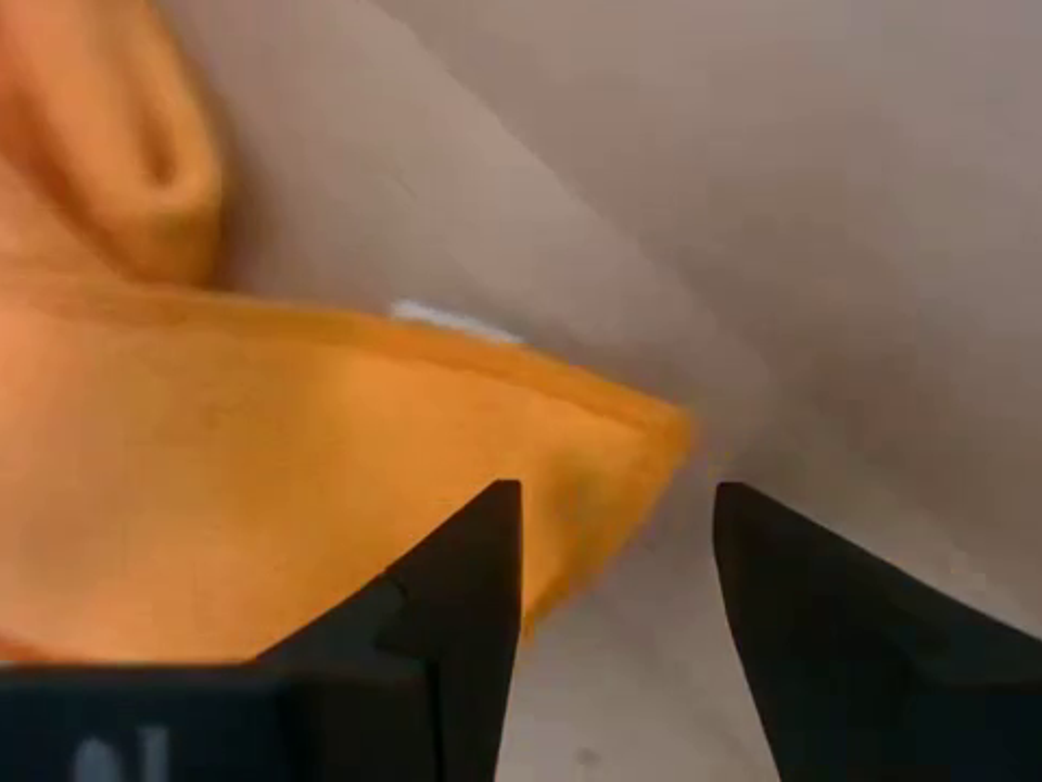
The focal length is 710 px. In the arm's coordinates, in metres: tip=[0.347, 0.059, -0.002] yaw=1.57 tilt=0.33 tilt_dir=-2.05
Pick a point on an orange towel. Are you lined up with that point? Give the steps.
Orange towel: pixel (170, 452)
Where the gripper would land: (646, 496)
Offset right in the picture ~ -0.088 m
Offset up in the picture ~ 0.002 m
Picture right, in the arm's axes = (cos(yaw), sin(yaw)) = (cos(1.57), sin(1.57)) = (0.001, 1.000)
Picture up, in the arm's axes = (-sin(yaw), cos(yaw)) = (-1.000, 0.001)
Move = offset right * picture right + offset up * picture up = -0.088 * (0.001, 1.000) + 0.002 * (-1.000, 0.001) = (-0.002, -0.088) m
Goal = tip + move = (0.347, 0.059) + (-0.002, -0.088) = (0.345, -0.029) m
Distance to move = sqrt((-0.002)**2 + (-0.088)**2) = 0.088 m
Lined up (within 0.02 m)? 0.088 >= 0.02, so no
